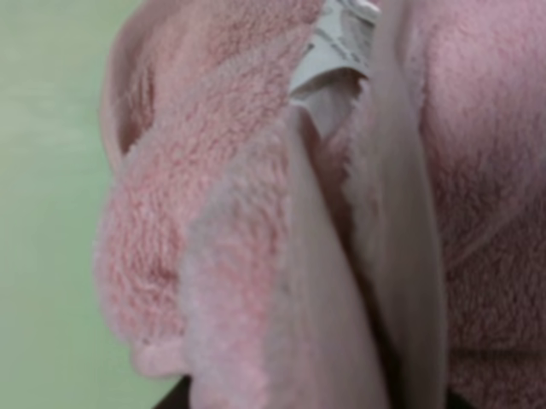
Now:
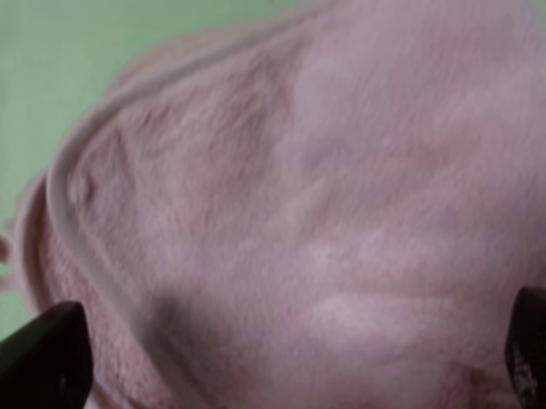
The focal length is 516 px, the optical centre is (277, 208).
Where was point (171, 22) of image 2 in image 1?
out of view
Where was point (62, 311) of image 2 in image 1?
on the gripper
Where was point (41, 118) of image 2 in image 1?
out of view
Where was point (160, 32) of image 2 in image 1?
out of view
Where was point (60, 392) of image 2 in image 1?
on the gripper
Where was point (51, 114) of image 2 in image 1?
out of view
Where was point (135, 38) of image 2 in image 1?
out of view
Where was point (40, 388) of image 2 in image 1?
on the gripper
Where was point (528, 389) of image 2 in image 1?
on the gripper
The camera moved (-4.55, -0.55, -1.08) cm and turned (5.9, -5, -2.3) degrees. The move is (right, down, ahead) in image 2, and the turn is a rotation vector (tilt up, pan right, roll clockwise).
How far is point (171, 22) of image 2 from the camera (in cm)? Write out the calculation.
In image 1: out of view, so can't triangulate
Estimated depth ~ 20.6 cm
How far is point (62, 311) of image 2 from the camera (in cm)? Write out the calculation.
In image 1: it moves with the camera, so can't triangulate
Estimated depth ~ 11.5 cm
